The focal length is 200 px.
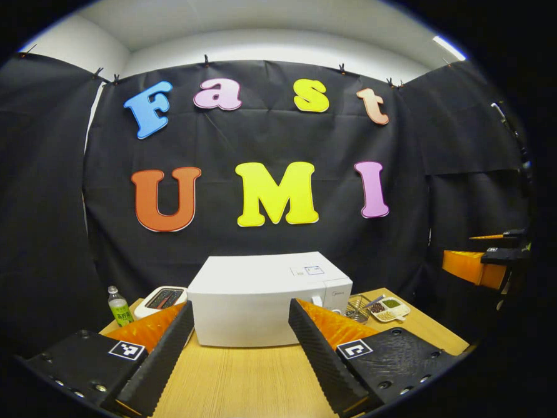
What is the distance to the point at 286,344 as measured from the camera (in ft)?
1.412

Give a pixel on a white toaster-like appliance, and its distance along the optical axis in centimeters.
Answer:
(159, 298), 44.1 centimeters

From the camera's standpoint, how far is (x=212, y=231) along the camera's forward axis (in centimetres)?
76.8

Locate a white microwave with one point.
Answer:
(259,296)

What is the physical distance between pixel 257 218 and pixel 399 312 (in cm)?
70.8

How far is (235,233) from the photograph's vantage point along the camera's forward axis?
0.795 meters

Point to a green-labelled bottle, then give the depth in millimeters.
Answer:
[119,306], 362 millimeters

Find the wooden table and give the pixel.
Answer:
(234,387)

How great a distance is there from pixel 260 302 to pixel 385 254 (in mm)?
769

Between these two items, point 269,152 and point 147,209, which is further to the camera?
point 269,152

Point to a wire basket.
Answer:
(358, 307)

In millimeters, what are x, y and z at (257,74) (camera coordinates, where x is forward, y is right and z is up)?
(816, -68, 796)

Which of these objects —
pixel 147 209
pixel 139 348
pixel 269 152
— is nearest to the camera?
pixel 139 348

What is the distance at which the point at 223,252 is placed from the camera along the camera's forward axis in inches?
30.57

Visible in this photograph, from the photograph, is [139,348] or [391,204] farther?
[391,204]

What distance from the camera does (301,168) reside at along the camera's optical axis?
85.5 cm

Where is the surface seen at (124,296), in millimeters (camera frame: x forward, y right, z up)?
(630, -690, -466)

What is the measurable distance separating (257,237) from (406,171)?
87.4 centimetres

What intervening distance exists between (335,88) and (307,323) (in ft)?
3.941

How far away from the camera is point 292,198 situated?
33.31 inches

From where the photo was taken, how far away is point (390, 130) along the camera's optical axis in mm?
904

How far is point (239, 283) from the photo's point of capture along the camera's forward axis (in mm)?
434
